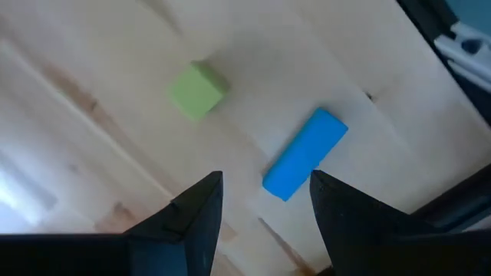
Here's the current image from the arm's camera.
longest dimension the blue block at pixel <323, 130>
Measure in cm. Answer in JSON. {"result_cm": 8}
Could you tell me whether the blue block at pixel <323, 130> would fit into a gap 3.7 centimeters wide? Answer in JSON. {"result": true}
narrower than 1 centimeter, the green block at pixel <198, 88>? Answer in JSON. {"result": false}
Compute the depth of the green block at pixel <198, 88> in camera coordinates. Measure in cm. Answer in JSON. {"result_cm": 16}
